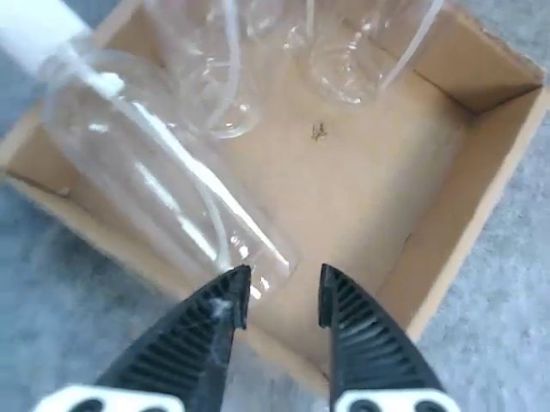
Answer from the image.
**Question:** How far back from the lens is pixel 304,150? A rough figure will do.
**Answer:** 18 centimetres

**Question:** Please report the distance between the lens and pixel 143,269. A rough figure will do.
**Answer:** 13 centimetres

**Question:** Give me the range from the camera to pixel 526,342. A rough figure will do.
**Answer:** 19 centimetres

**Question:** How far does pixel 271,209 lie from the point of view of this shot? A rough figure will do.
**Answer:** 18 centimetres

**Question:** Can you tell how far pixel 399,383 is from the camera? A rough figure will do.
**Answer:** 8 centimetres

**Question:** In terms of depth, which comes first from the camera: pixel 450,170 or pixel 33,57?
**Answer:** pixel 33,57

